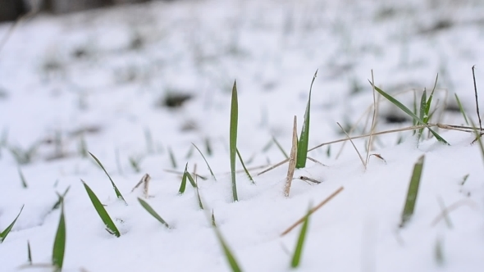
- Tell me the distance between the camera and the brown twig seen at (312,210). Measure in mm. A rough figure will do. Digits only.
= 225
